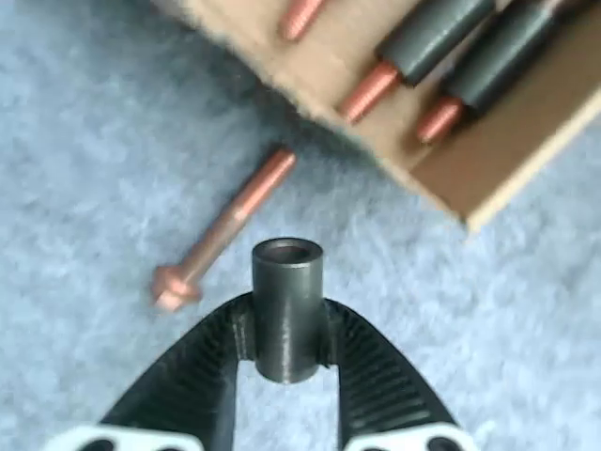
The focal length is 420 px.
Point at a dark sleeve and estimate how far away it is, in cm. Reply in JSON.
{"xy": [288, 283], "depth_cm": 10.4}
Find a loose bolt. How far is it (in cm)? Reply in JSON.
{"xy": [226, 234], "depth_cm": 15.3}
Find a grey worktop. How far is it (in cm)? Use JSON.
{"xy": [85, 141], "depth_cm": 14.9}
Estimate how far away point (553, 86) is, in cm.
11.9
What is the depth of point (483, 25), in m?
0.134
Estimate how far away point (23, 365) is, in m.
0.177
